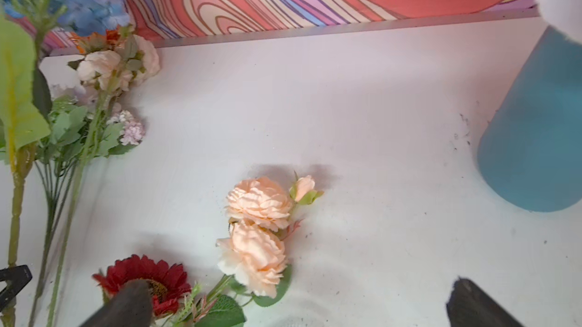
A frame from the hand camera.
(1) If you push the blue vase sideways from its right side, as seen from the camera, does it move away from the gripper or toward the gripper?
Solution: toward the gripper
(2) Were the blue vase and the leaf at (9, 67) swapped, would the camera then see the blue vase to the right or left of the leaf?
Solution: left
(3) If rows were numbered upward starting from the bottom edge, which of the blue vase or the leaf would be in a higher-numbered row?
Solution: the leaf
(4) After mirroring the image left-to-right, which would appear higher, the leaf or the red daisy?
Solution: the leaf
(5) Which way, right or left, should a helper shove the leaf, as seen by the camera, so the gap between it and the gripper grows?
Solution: left
